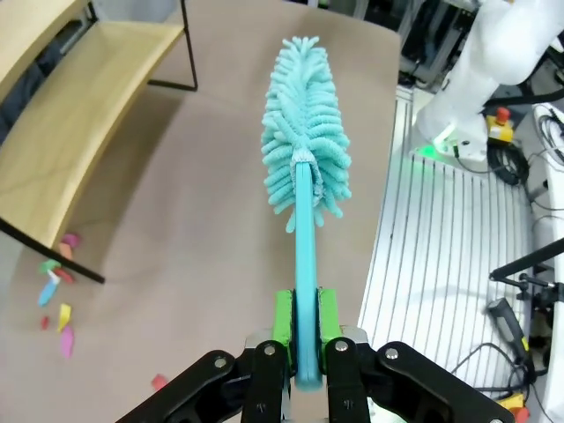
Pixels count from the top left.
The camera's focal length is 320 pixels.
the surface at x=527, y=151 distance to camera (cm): 77
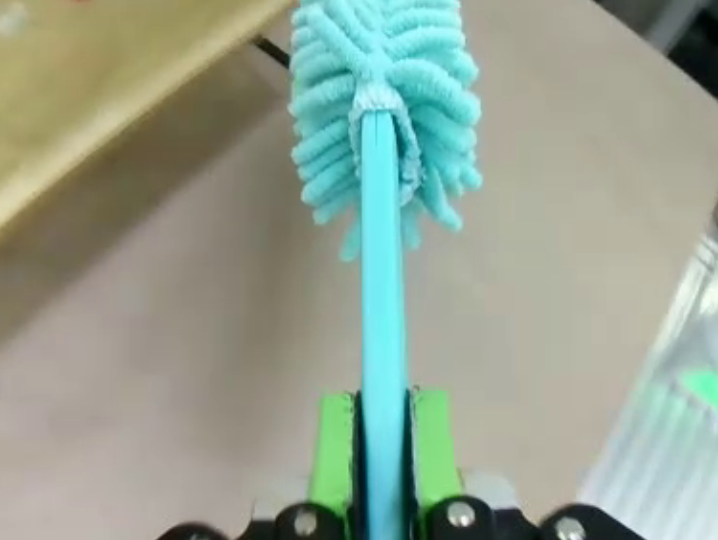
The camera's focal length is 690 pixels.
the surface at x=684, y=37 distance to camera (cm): 209
